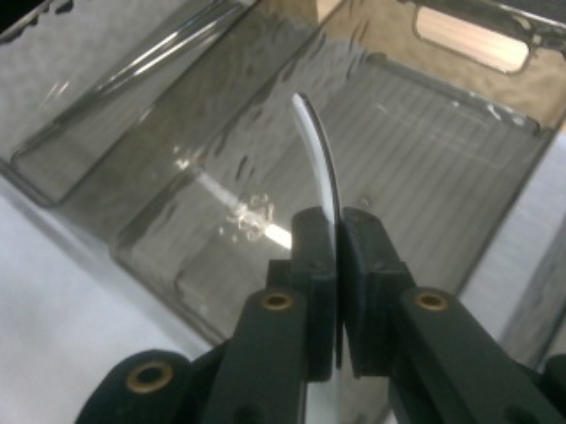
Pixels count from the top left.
point (221,22) depth: 0.37m
camera depth of point (82,297): 0.27m
deeper of point (448,285) and point (209,239): point (209,239)
point (474,244) distance from lens: 0.24m
sensor-to-point (209,264) distance: 0.27m
distance camera to point (481,212): 0.25m
